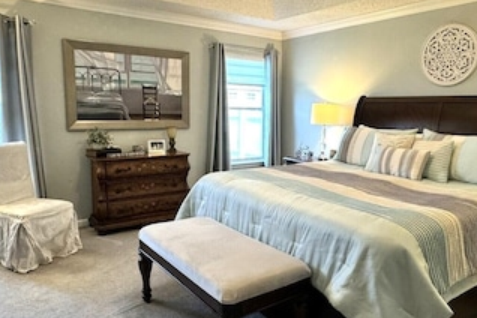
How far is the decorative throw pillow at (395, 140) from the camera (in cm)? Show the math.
Opposite edges: (374, 138), (415, 140)
True size ≈ 38.0 cm
Apparent size = √((415 - 374)² + (140 - 138)²) = 41 px
Focal length ≈ 400 px
Distance = focal length · true size / apparent size = 400 · 38.0 / 41 = 370.7 cm
